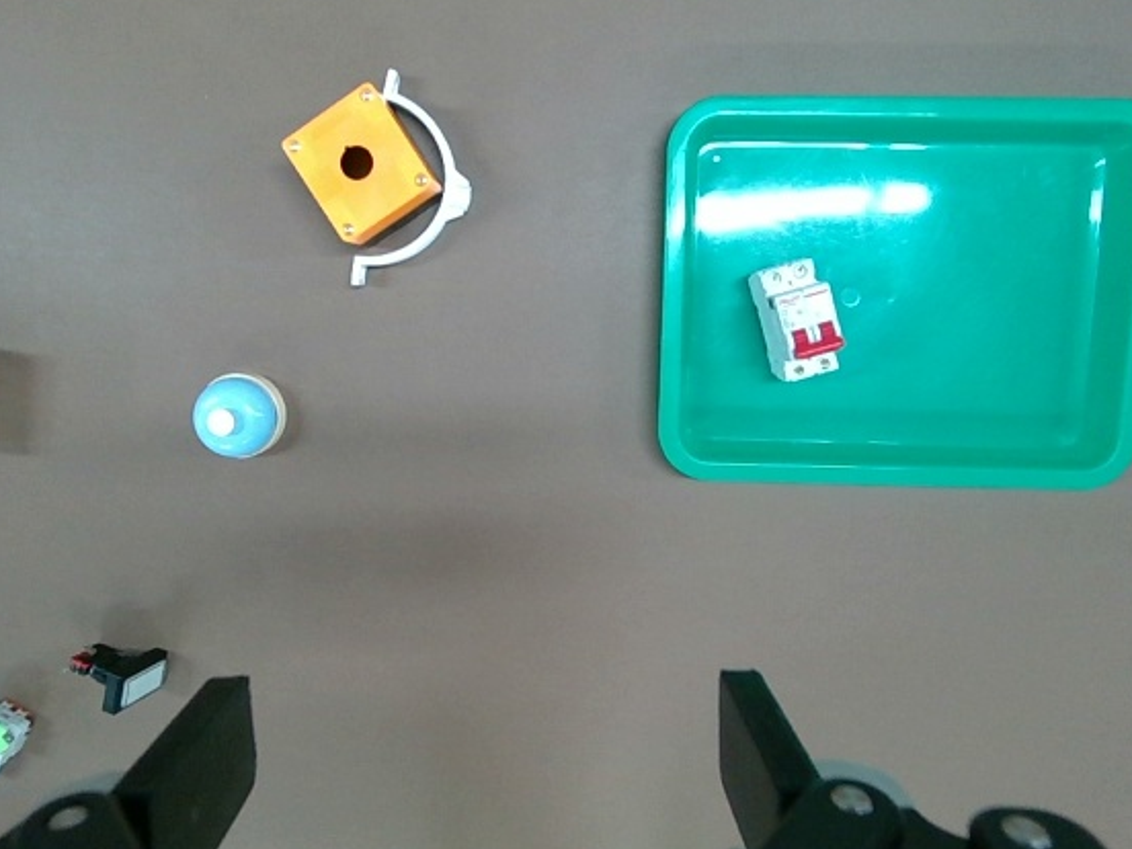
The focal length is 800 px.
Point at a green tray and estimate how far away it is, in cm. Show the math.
Location: (981, 232)
Edge pixels: (909, 482), (918, 99)
Apparent size = √((918 − 909)² + (482 − 99)²) = 383 px
Physical size ≈ 26.1 cm
Distance from the camera = focal length × physical size / apparent size = 800 × 26.1 / 383 = 54.5 cm
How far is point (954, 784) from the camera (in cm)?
61.0
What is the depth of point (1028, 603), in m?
0.588
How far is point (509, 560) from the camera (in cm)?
60.7
